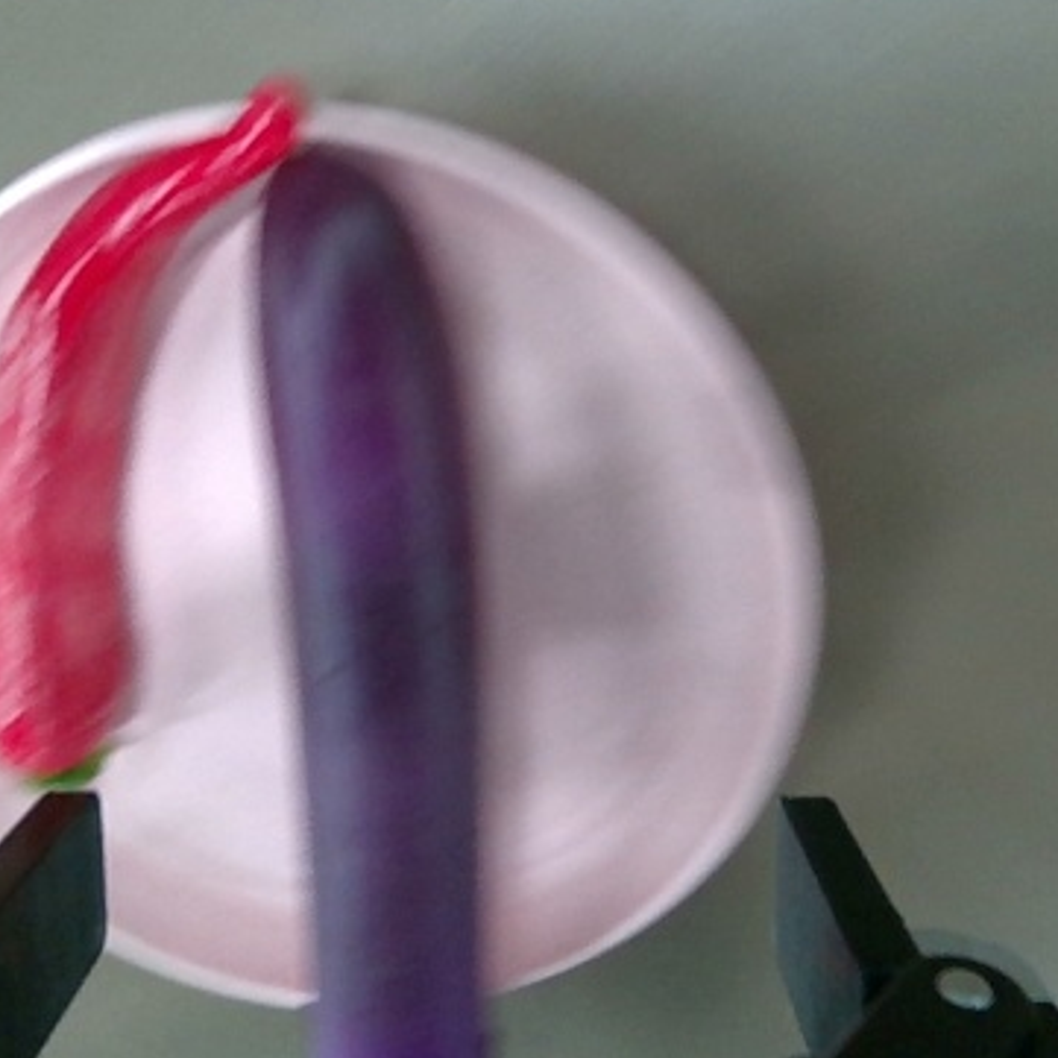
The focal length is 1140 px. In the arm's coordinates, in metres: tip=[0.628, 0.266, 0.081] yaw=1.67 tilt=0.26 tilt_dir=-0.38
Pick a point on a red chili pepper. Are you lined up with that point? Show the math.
Red chili pepper: at (57, 526)
Going straight down, the gripper lands at: (515, 557)
Error right in the image ≈ -0.091 m
Error up in the image ≈ 0.013 m
Image right, in the arm's axes = (cos(yaw), sin(yaw)) = (cos(1.67), sin(1.67)) = (-0.099, 0.995)
Image up, in the arm's axes = (-sin(yaw), cos(yaw)) = (-0.995, -0.099)
Move = error right × image right + error up × image up = -0.091 × (-0.099, 0.995) + 0.013 × (-0.995, -0.099) = (-0.004, -0.092) m
Target = tip + move = (0.628, 0.266) + (-0.004, -0.092) = (0.624, 0.174) m
Distance to move = √((-0.004)² + (-0.092)²) = 0.092 m
Lined up (within 0.02 m)? 0.092 ≥ 0.02, so no
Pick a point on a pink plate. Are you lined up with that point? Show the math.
Pink plate: at (625, 555)
Going straight down, the gripper lands at: (515, 557)
Error right in the image ≈ 0.023 m
Error up in the image ≈ 0.002 m
Image right, in the arm's axes = (cos(yaw), sin(yaw)) = (cos(1.67), sin(1.67)) = (-0.099, 0.995)
Image up, in the arm's axes = (-sin(yaw), cos(yaw)) = (-0.995, -0.099)
Move = error right × image right + error up × image up = 0.023 × (-0.099, 0.995) + 0.002 × (-0.995, -0.099) = (-0.004, 0.023) m
Target = tip + move = (0.628, 0.266) + (-0.004, 0.023) = (0.624, 0.289) m
Distance to move = √((-0.004)² + 0.023²) = 0.023 m
Lined up (within 0.02 m)? 0.023 ≥ 0.02, so no
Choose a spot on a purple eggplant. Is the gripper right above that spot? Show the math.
Purple eggplant: at (364, 555)
Going straight down, the gripper lands at: (515, 557)
Error right in the image ≈ -0.025 m
Error up in the image ≈ 0.016 m
Image right, in the arm's axes = (cos(yaw), sin(yaw)) = (cos(1.67), sin(1.67)) = (-0.099, 0.995)
Image up, in the arm's axes = (-sin(yaw), cos(yaw)) = (-0.995, -0.099)
Move = error right × image right + error up × image up = -0.025 × (-0.099, 0.995) + 0.016 × (-0.995, -0.099) = (-0.013, -0.026) m
Target = tip + move = (0.628, 0.266) + (-0.013, -0.026) = (0.615, 0.240) m
Distance to move = √((-0.013)² + (-0.026)²) = 0.029 m
Lined up (within 0.02 m)? 0.029 ≥ 0.02, so no
